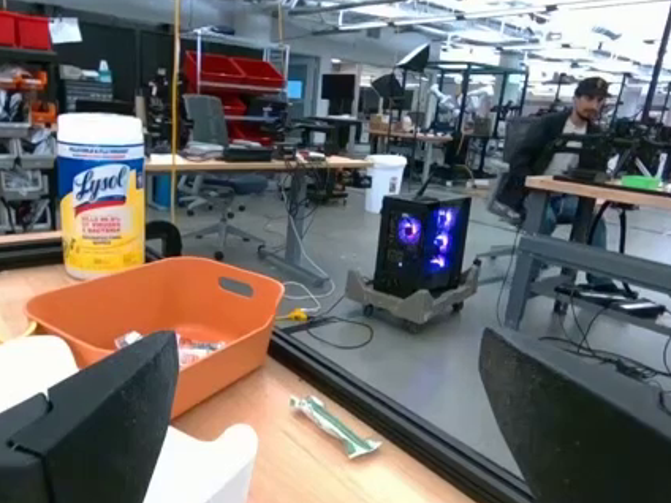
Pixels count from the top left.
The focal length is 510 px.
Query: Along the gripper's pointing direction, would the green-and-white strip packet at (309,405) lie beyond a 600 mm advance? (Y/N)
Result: N
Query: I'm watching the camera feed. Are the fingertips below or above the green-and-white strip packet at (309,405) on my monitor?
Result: above
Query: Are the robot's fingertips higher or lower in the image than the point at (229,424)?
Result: higher
